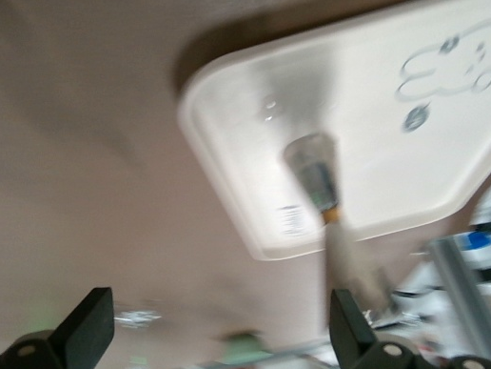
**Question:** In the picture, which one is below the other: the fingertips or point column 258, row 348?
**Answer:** point column 258, row 348

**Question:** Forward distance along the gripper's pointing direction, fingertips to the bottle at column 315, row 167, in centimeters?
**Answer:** 9.1 centimeters

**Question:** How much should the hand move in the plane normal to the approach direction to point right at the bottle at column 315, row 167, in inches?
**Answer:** 2.3 inches to the right, 2.2 inches up

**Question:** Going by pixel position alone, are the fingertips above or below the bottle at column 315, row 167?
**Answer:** below

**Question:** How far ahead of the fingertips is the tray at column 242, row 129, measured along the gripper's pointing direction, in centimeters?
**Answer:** 6.4 centimeters

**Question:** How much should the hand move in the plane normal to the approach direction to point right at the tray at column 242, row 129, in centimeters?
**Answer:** 0.9 centimeters to the right, 8.2 centimeters up

